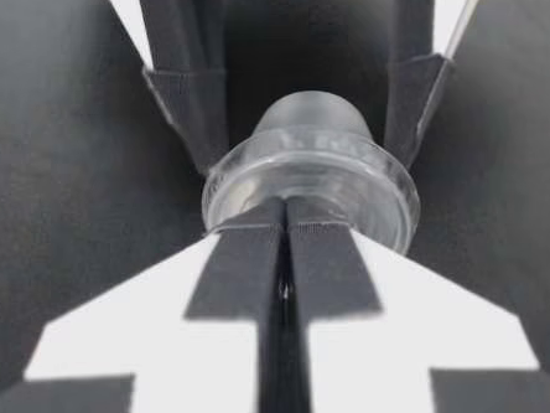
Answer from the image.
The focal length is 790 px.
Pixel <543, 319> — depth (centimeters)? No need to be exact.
18
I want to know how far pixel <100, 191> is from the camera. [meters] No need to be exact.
0.19
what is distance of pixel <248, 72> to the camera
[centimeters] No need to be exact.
21
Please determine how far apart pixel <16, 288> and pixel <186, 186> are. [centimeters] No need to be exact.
5
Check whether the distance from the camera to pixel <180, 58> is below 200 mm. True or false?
True.
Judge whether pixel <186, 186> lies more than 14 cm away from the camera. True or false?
True.
